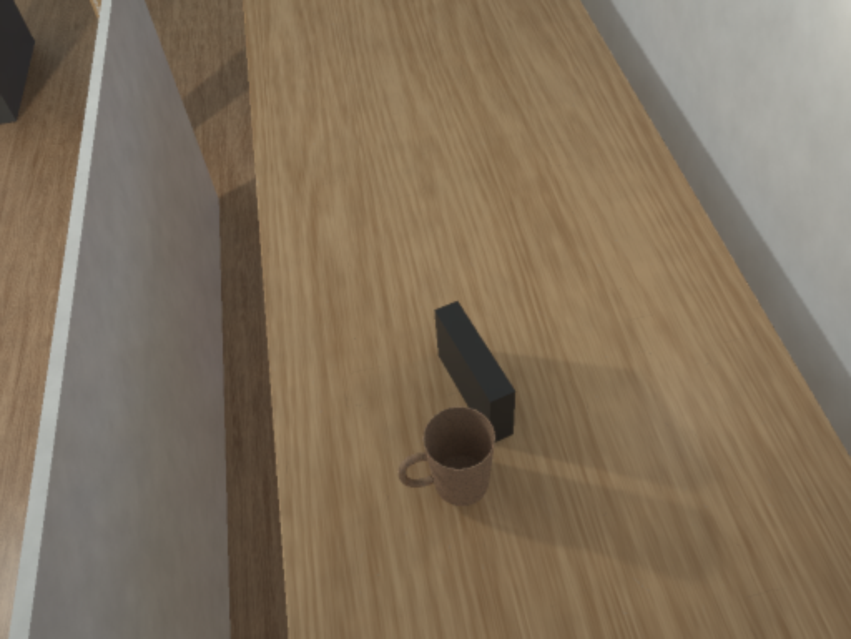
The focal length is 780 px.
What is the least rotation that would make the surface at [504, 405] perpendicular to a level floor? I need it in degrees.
around 1 deg

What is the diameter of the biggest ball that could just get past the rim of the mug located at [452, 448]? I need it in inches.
around 3.1 inches

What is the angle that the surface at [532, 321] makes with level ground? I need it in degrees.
around 0 deg

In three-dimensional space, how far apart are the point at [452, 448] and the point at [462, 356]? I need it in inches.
around 4.6 inches

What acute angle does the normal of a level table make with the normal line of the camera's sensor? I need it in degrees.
around 38 deg

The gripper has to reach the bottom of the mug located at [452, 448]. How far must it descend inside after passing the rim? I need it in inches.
around 4.1 inches

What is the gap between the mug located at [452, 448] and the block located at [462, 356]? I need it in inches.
around 0.8 inches

